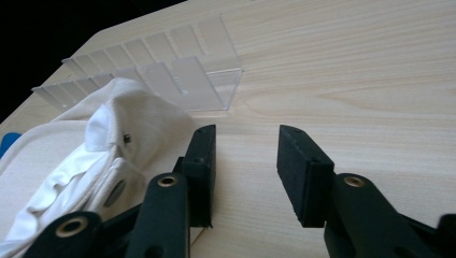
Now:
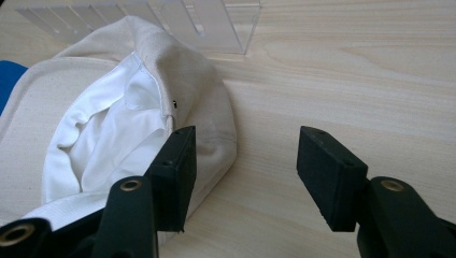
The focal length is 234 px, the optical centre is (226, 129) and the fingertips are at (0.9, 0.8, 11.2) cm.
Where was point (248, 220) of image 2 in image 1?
out of view
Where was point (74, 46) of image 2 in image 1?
[69, 111]
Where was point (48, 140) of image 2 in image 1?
[24, 204]
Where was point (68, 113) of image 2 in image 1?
[50, 175]
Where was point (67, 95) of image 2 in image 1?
[54, 157]
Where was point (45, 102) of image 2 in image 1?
[31, 165]
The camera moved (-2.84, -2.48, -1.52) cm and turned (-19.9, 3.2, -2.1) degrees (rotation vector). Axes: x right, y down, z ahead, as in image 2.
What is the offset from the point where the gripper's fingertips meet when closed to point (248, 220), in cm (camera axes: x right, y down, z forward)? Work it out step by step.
Same point in image 1: out of view, so can't triangulate
Depth ≈ 18.1 cm
Right of the camera = (x − centre x) × depth ÷ focal length = (248 − 226) × 18.1 ÷ 234 = 1.7 cm
Down from the camera = (y − centre y) × depth ÷ focal length = (220 − 129) × 18.1 ÷ 234 = 7.0 cm
Offset = (right, down, depth) − fingertips = (1.7, 7.0, 18.1) − (0.9, 0.8, 11.2) = (0.8, 6.2, 6.9) cm
Would closing now pinch that exact spot? no
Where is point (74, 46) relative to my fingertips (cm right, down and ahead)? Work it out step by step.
Same point in image 1: (69, 111)
Lens distortion: small
With the camera's turn undone = (69, 111) rotated by (19.9, -3.2, 2.1) degrees = (34, 13)
Shift in x = 34 − 74 = -40 px
Pixels from centre = 34 − 226 = -192 px
Depth = (focal length × move right − pixels from centre × move ahead) ÷ shift = (234 × (-2.84) − (-192) × (-1.52)) ÷ (-40) = (-664.56 − 291.84) ÷ (-40) = -956.4 ÷ (-40) = 23.9 cm
Right of the camera ≈ -15.7 cm
Down from the camera ≈ -8.6 cm
Offset = (right, down, depth) − fingertips = (-15.7, -8.6, 23.9) − (0.9, 0.8, 11.2) = (-16.6, -9.4, 12.7) cm
Would closing now pinch that exact spot? no
